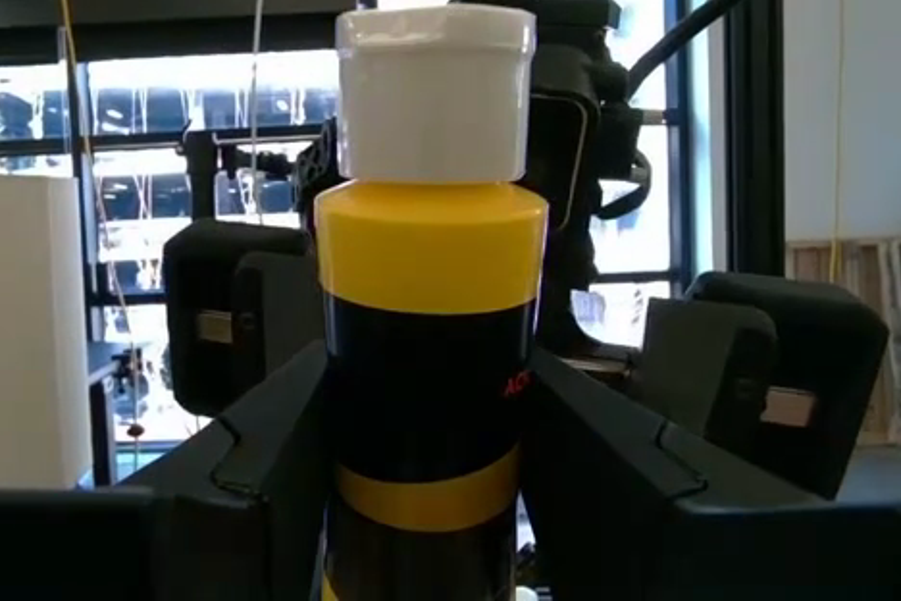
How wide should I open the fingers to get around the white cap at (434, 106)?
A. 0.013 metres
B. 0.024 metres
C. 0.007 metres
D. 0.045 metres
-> B
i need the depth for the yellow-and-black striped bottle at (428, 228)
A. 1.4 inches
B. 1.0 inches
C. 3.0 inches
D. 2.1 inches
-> C
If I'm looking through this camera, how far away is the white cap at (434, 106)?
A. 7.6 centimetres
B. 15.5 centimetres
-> A
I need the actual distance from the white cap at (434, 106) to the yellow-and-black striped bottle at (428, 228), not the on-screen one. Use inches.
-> 0.6 inches
